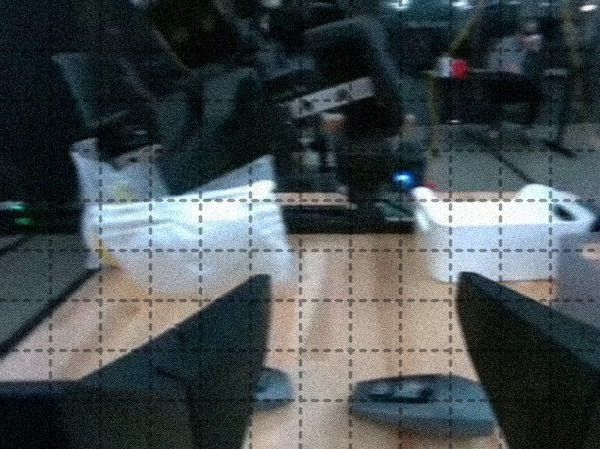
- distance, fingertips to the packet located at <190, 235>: 3 in
